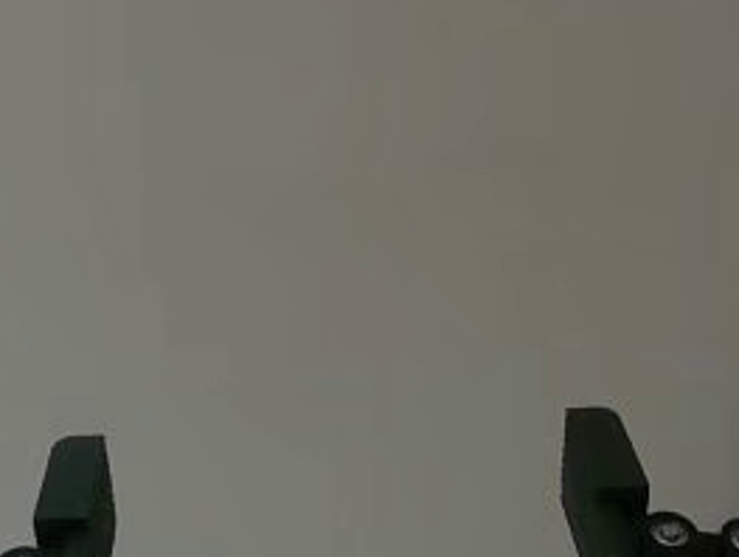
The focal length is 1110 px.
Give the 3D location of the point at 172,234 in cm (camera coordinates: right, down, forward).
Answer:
(-6.1, -1.4, 33.9)

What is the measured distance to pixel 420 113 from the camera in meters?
0.341

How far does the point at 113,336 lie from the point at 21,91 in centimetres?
8.9

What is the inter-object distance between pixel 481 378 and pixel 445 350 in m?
0.021

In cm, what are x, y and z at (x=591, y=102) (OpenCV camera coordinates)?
(7.2, -5.7, 35.9)

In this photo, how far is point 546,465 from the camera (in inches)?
17.57

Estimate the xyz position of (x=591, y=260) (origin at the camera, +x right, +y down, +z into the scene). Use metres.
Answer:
(0.077, -0.007, 0.395)

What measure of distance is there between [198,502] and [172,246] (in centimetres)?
10.8

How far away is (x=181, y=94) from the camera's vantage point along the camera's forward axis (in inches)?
12.35

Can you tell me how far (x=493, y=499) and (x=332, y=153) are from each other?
174 mm

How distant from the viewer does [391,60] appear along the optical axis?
12.92 inches

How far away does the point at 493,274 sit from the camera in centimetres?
38.5

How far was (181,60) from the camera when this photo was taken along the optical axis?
1.011 feet

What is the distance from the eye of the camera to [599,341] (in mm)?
418

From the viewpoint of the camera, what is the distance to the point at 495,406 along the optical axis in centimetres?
42.0

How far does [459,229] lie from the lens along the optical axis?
37.1cm

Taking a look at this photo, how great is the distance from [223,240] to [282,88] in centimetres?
5.3

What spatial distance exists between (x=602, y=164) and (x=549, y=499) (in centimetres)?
15.1
